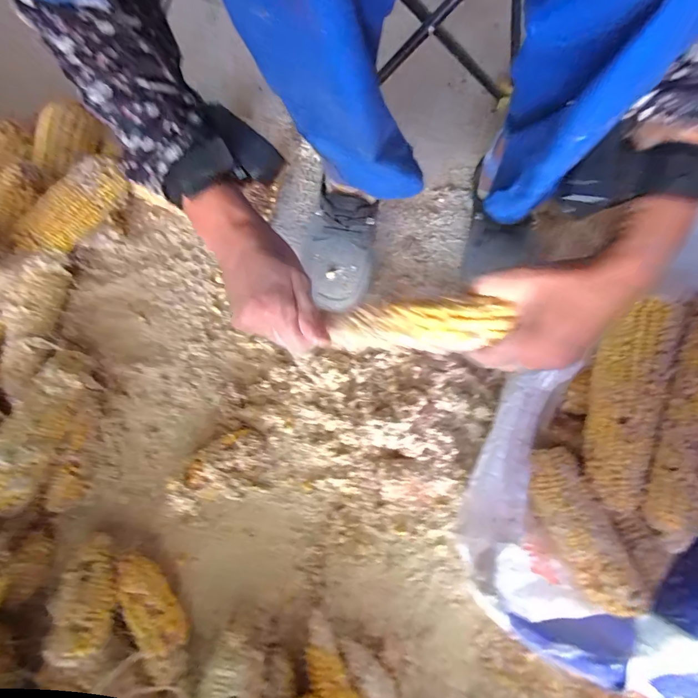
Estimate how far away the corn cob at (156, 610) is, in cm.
38.5
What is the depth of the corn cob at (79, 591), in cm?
36.6
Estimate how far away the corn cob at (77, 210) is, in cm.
46.9
